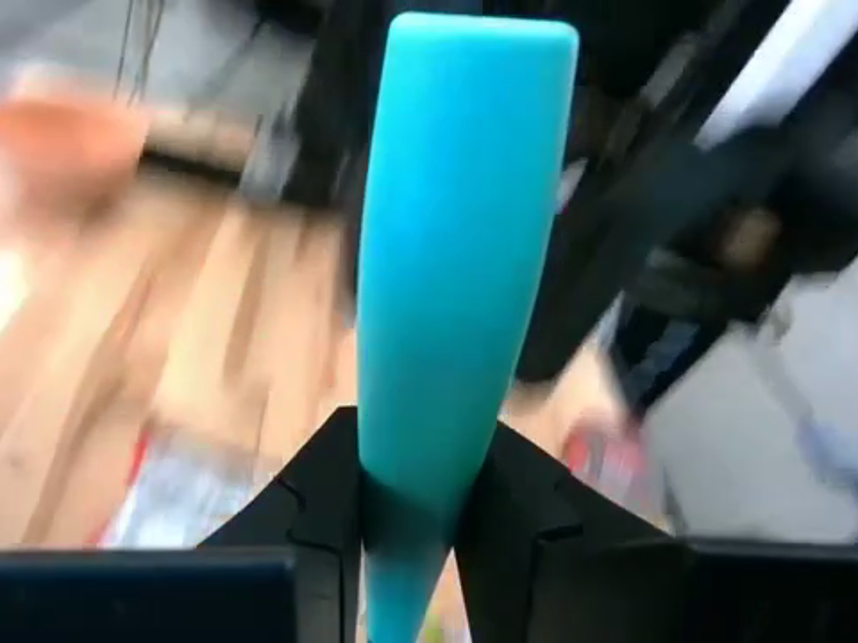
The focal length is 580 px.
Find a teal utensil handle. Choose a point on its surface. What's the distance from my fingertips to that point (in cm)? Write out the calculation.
Where the fingertips would meet: at (398, 428), depth: about 11.0 cm
Teal utensil handle: at (469, 140), depth: about 5.7 cm
Ahead = object depth - fingertip depth = 5.7 - 11.0 = -5.3 cm
Right of the fingertips: about 0.2 cm
Down from the fingertips: about -3.8 cm
Total distance = sqrt(ahead^2 + right^2 + down^2) = sqrt((-5.3)^2 + 0.2^2 + (-3.8)^2) = 6.5 cm
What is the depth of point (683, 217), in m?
0.14
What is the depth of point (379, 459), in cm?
7.8
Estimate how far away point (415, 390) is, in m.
0.07
